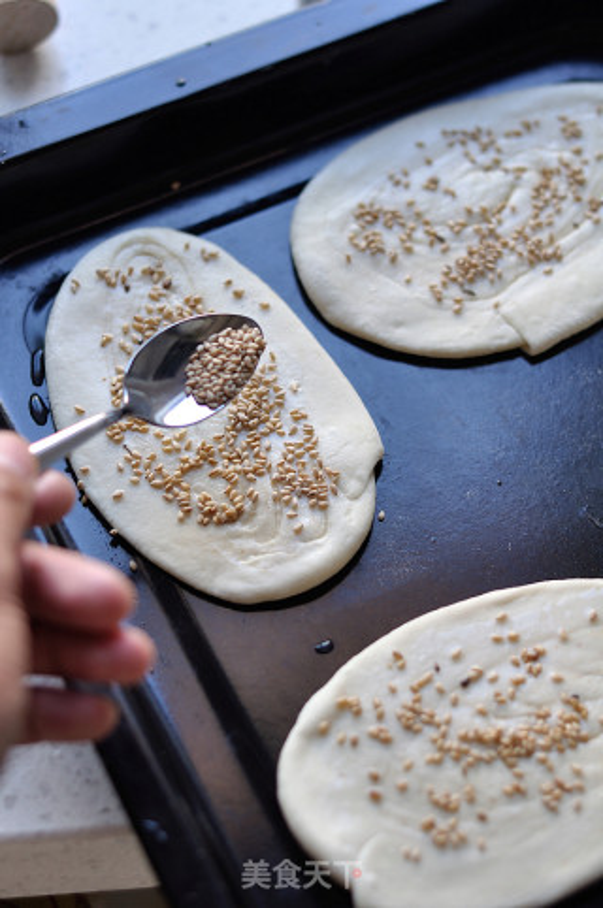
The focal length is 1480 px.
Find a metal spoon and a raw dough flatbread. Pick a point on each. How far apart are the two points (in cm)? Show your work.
Metal spoon: pixel (149, 387), depth ≈ 51.5 cm
Raw dough flatbread: pixel (230, 458), depth ≈ 52.0 cm
Difference across the image ≈ 3.7 cm
Depth difference = 52.0 - 51.5 = 0.5 cm
Straight-line distance = √(difference across the image² + depth difference²) = √(3.7² + 0.5²) = 3.7 cm
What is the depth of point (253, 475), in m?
0.516
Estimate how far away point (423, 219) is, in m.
0.583
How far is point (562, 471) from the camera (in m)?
0.533
